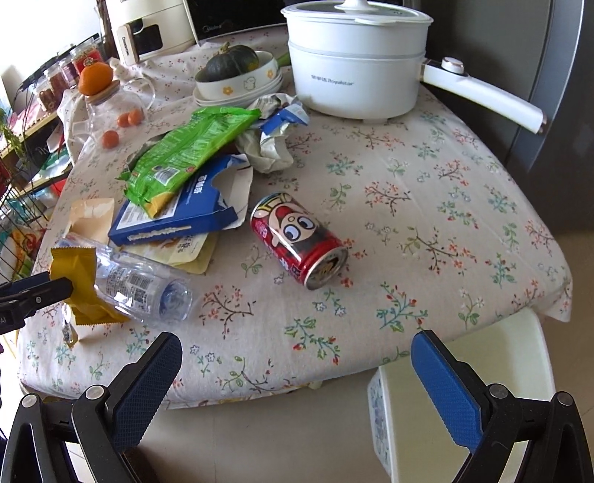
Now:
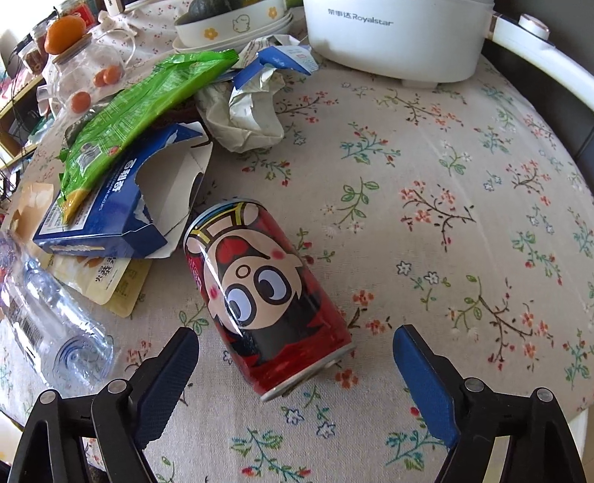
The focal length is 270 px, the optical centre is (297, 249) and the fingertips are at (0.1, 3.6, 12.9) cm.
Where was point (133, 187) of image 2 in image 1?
[212, 189]
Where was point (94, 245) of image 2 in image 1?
[181, 226]
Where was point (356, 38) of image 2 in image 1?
[330, 95]
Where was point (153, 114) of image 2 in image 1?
[214, 148]
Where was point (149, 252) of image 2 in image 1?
[227, 224]
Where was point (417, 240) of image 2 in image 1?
[376, 212]
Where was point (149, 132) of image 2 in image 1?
[211, 159]
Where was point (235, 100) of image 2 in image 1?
[264, 141]
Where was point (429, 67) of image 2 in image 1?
[380, 108]
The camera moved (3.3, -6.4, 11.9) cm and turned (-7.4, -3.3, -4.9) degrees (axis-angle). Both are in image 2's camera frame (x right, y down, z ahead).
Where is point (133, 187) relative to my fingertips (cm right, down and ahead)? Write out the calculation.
Match in image 1: (212, 189)
Lens distortion: too large to triangulate
Estimated depth ≈ 13.6 cm
Right of the camera ≈ -9.8 cm
Down from the camera ≈ -3.7 cm
Offset = (right, down, depth) − fingertips = (-9.8, -3.7, 13.6) − (0.1, 3.6, 12.9) = (-9.9, -7.3, 0.7) cm
Between the fingers? no
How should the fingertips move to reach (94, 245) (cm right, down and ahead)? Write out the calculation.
Match in image 1: (181, 226)
Lens distortion: too large to triangulate
Estimated depth ≈ 13.9 cm
Right of the camera ≈ -13.2 cm
Down from the camera ≈ -0.3 cm
Offset = (right, down, depth) − fingertips = (-13.2, -0.3, 13.9) − (0.1, 3.6, 12.9) = (-13.3, -3.9, 1.0) cm
Between the fingers? no
